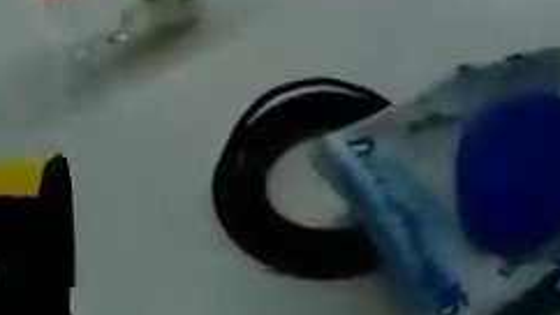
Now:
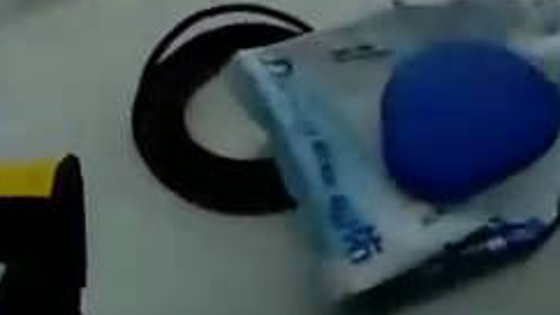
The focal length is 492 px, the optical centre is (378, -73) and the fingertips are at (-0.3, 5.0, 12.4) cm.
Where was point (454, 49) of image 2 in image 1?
[515, 105]
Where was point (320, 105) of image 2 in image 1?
[402, 178]
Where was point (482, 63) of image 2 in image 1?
[541, 115]
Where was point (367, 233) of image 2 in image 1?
[454, 291]
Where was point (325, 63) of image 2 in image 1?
[402, 136]
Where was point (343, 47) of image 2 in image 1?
[417, 118]
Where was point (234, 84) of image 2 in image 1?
[321, 165]
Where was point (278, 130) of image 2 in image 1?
[368, 207]
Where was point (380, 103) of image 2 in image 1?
[453, 166]
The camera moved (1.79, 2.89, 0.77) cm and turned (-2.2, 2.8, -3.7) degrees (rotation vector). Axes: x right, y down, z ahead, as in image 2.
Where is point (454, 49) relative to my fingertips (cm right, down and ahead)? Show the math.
In image 1: (515, 105)
Lens distortion: too large to triangulate
Depth ≈ 24.4 cm
Right of the camera ≈ 3.9 cm
Down from the camera ≈ 6.3 cm
Offset = (right, down, depth) − fingertips = (3.9, 6.3, 24.4) − (-0.3, 5.0, 12.4) = (4.2, 1.3, 12.0) cm
Between the fingers? no
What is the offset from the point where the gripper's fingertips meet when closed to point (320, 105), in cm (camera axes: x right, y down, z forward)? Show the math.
In image 1: (402, 178)
Lens distortion: too large to triangulate
Depth ≈ 19.8 cm
Right of the camera ≈ -2.5 cm
Down from the camera ≈ 7.5 cm
Offset = (right, down, depth) − fingertips = (-2.5, 7.5, 19.8) − (-0.3, 5.0, 12.4) = (-2.2, 2.5, 7.4) cm
Between the fingers? no
